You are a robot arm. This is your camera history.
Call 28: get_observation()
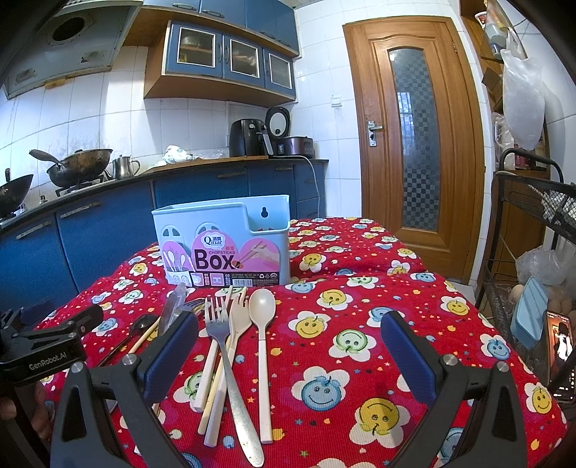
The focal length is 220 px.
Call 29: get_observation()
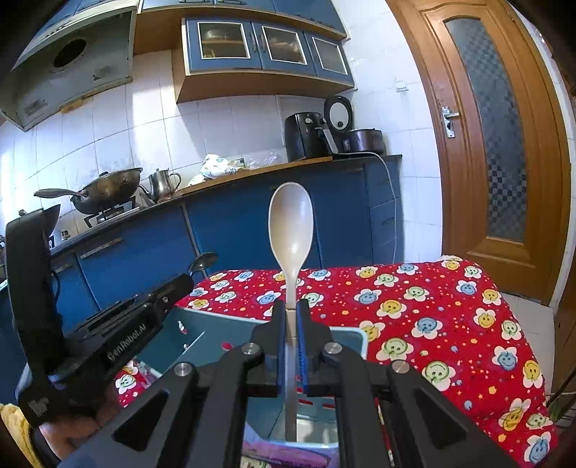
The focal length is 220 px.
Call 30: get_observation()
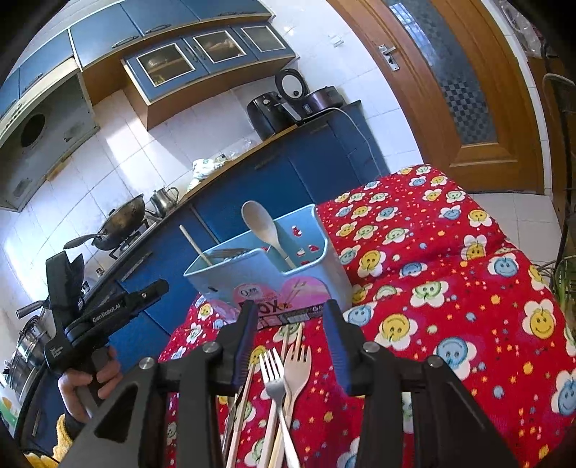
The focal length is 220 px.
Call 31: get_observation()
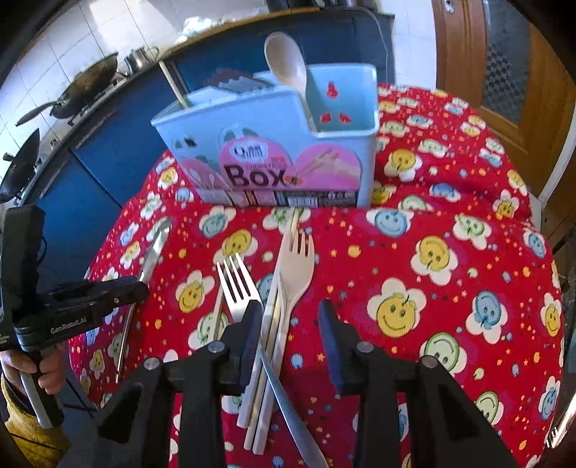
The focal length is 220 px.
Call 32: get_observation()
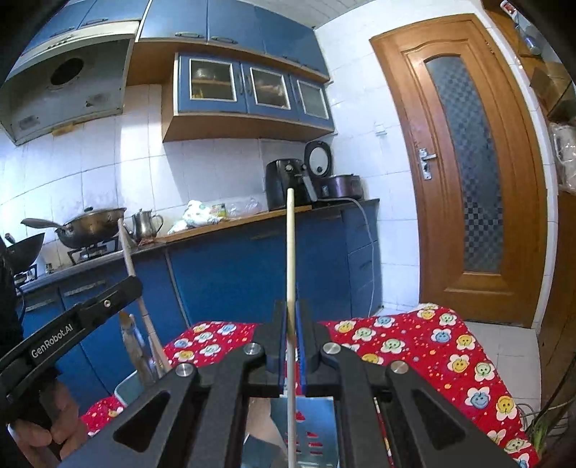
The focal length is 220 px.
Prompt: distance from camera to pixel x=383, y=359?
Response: 10.7 inches

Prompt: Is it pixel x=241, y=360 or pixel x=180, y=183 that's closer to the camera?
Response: Pixel x=241, y=360

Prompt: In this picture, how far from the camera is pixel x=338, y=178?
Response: 49.5 inches

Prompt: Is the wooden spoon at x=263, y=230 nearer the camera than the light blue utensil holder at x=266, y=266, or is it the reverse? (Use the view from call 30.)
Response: The light blue utensil holder

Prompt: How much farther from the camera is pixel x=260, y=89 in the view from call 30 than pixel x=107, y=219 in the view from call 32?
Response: 29.2 inches

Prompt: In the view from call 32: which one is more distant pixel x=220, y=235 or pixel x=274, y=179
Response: Pixel x=274, y=179

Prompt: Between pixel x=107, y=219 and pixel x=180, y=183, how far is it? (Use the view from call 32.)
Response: 21.3 inches

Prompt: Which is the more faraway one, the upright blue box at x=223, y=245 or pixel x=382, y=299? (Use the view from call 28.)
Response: The upright blue box at x=223, y=245

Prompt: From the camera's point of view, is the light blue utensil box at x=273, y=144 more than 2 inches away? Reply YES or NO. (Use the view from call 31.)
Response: YES

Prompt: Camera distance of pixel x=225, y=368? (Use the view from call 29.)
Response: 2.6 inches

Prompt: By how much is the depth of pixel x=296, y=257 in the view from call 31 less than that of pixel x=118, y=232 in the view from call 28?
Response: 16.4 inches

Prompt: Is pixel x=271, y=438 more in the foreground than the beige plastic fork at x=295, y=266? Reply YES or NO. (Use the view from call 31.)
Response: YES

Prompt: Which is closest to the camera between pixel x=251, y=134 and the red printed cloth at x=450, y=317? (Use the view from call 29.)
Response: The red printed cloth at x=450, y=317

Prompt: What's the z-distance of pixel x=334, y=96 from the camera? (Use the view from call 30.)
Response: 44.9 inches

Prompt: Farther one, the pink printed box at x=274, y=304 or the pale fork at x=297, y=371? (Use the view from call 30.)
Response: The pink printed box

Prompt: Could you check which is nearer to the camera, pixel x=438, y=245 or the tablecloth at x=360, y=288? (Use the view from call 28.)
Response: The tablecloth at x=360, y=288

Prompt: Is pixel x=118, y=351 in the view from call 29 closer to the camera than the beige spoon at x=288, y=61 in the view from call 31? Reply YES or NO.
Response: YES

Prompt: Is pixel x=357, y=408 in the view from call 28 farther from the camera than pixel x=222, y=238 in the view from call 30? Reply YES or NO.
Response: NO

